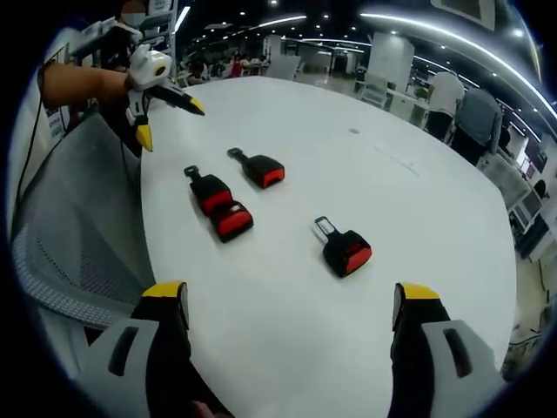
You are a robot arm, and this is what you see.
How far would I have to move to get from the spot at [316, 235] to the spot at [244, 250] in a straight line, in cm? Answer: That's roughly 10 cm.
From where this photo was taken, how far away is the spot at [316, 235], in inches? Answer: Somewhere near 10 in.
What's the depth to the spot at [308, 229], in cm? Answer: Roughly 27 cm.
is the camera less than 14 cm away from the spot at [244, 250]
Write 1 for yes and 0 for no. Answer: 0
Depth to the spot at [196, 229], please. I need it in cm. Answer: Looks like 25 cm.
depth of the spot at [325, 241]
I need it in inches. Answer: It's about 10 in away.
